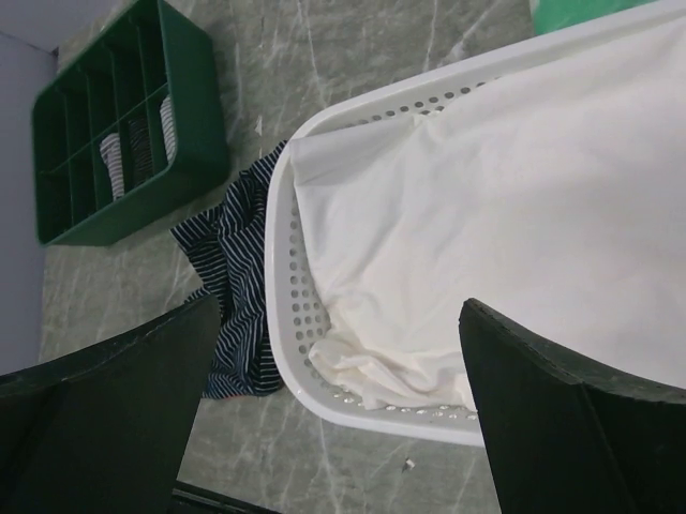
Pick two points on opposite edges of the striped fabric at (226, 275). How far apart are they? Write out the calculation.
True size ≈ 22.9 cm
Edges: (225, 396), (228, 187)
Apparent size = √((228 − 225)² + (396 − 187)²) = 209 px
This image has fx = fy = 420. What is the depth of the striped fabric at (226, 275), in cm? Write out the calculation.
Depth = focal length × true size / apparent size = 420 × 22.9 / 209 = 46.0 cm
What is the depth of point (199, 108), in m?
0.481
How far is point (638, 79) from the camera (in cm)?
22.3
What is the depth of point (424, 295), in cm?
29.5
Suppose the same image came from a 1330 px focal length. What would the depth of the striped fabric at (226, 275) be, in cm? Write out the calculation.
Depth = focal length × true size / apparent size = 1330 × 22.9 / 209 = 145.7 cm
